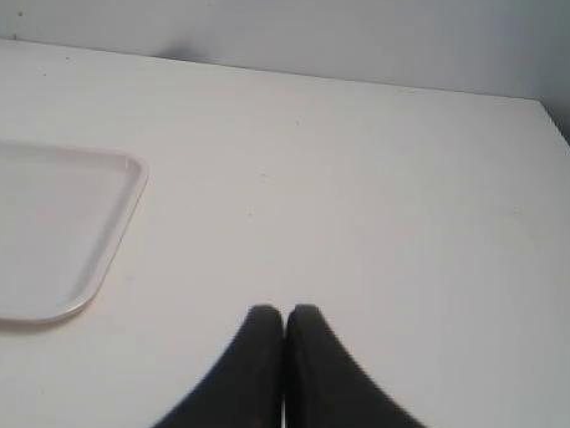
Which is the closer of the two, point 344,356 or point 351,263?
point 344,356

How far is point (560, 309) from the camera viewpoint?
411mm

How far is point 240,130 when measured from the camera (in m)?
0.580

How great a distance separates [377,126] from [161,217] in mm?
264

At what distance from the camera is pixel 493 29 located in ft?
2.189

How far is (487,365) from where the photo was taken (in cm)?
36.2

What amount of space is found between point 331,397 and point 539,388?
31.1 centimetres

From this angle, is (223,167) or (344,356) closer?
(344,356)

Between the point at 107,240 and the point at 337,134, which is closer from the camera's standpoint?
the point at 107,240

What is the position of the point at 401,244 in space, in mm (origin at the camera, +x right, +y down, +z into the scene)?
(85, 22, 452)

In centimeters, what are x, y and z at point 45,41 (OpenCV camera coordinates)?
(-27.9, -20.1, 71.2)

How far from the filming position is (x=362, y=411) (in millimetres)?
79

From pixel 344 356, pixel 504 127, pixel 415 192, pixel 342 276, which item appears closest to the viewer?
pixel 344 356

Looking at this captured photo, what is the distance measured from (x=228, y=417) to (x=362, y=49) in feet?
2.158

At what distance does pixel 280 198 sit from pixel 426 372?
0.622ft

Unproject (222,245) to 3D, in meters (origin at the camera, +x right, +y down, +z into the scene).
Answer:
(-0.044, 0.022, 0.429)

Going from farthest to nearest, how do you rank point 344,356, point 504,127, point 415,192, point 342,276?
point 504,127
point 415,192
point 342,276
point 344,356

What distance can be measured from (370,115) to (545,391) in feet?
1.168

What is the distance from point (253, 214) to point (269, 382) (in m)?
0.379

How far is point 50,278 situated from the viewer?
1.258 feet

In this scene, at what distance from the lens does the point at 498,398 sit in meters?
0.342

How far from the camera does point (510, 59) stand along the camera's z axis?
68.5cm

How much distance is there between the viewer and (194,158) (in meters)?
0.527
